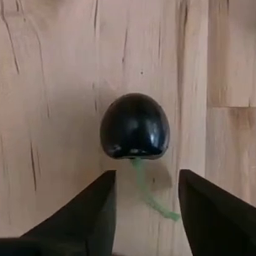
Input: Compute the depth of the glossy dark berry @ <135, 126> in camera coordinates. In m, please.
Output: 0.092 m
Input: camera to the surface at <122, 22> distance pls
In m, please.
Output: 0.107 m
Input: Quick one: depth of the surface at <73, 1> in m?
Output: 0.106 m
